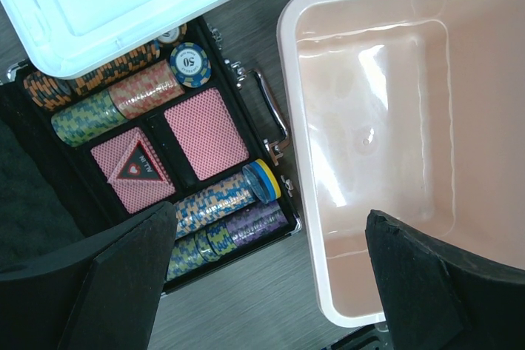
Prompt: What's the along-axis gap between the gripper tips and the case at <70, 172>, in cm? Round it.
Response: Roughly 14 centimetres

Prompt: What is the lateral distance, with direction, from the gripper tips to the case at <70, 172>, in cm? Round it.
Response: 22 centimetres to the left

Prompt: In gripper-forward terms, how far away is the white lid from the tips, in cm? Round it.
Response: Roughly 23 centimetres

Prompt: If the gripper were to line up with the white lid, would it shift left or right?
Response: Left

